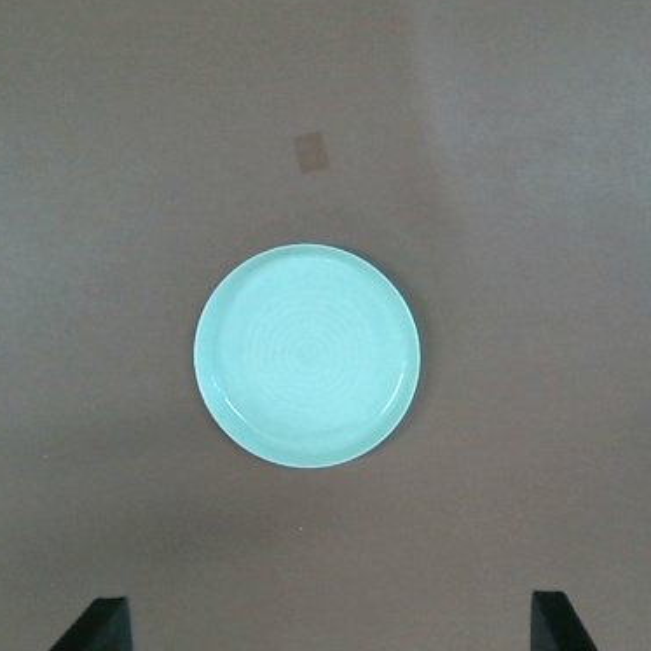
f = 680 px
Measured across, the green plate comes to one hundred eighty-nine millimetres.
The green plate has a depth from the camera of five hundred sixty-seven millimetres.
